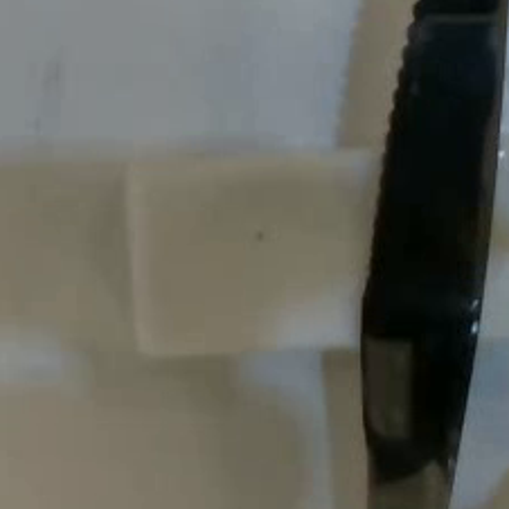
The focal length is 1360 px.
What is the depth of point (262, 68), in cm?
22.4
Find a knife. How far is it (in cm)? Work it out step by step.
Pixel: (433, 228)
Endpoints: (368, 265), (484, 279)
Apparent span = √((484 - 368)² + (279 - 265)²) = 117 px
Actual span ≈ 1.7 cm
Distance = focal length · actual span / apparent span = 1360 · 1.7 / 117 = 19.8 cm
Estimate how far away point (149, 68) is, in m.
0.227
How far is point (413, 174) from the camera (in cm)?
20.2
